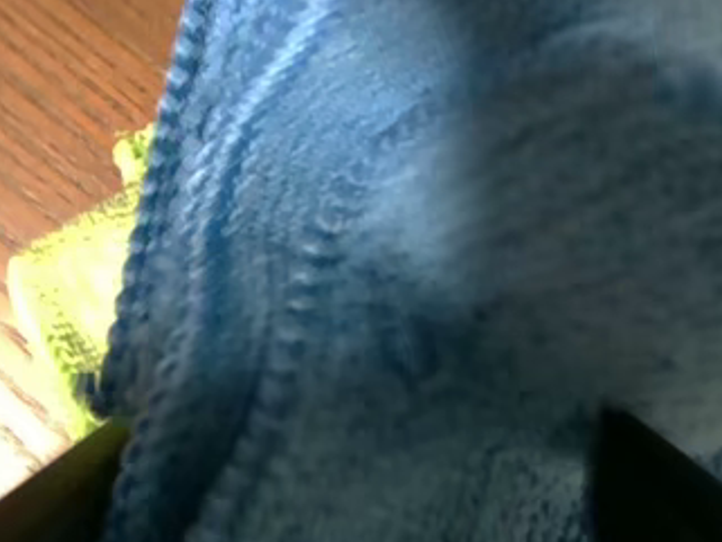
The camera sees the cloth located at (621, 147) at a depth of 101 mm.
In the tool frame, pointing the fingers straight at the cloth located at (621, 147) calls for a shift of 36 mm to the right and 32 mm up.
